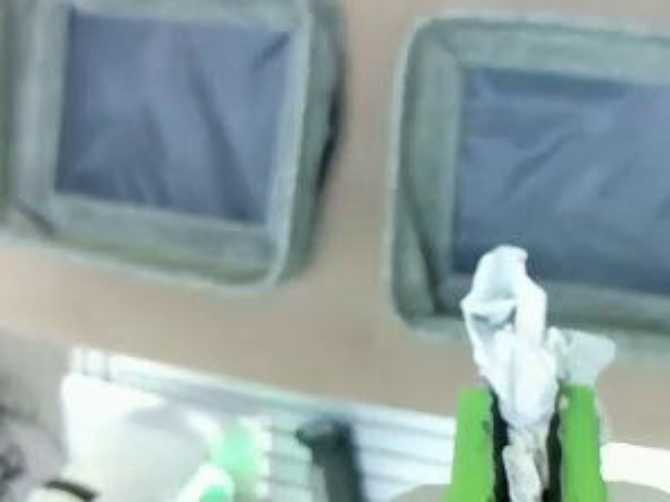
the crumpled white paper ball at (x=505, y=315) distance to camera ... 0.14 m
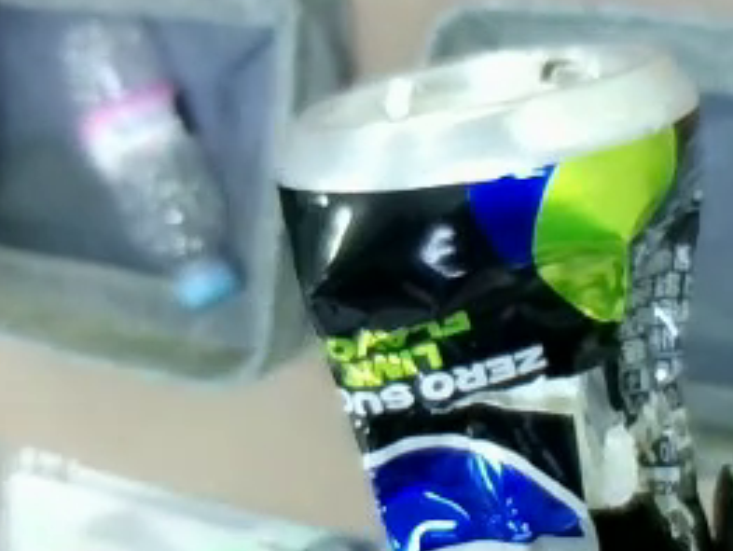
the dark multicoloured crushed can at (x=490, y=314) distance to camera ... 0.10 m
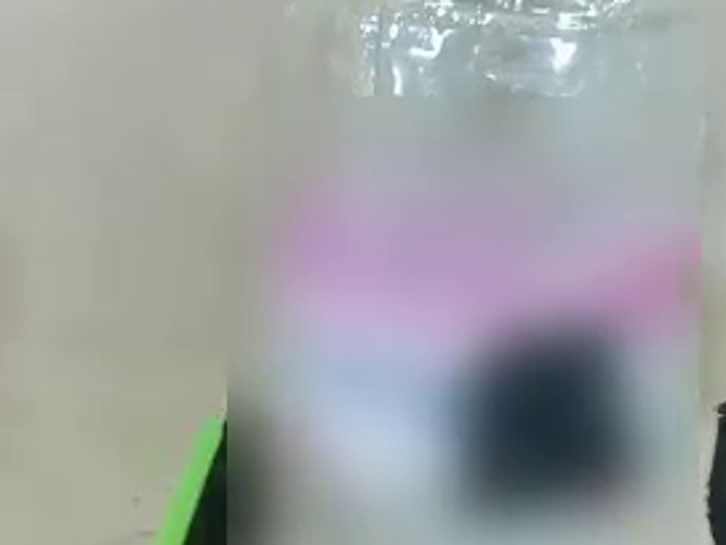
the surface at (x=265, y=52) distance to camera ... 0.15 m
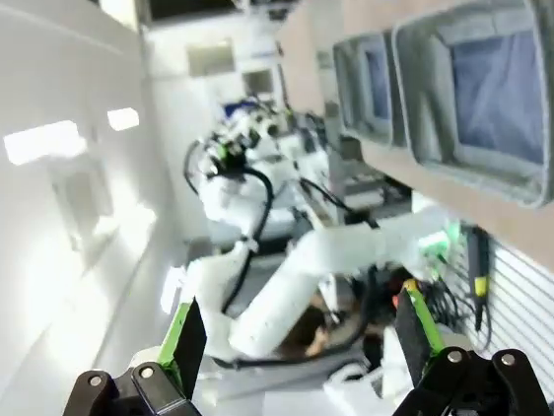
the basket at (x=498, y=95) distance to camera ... 0.40 m
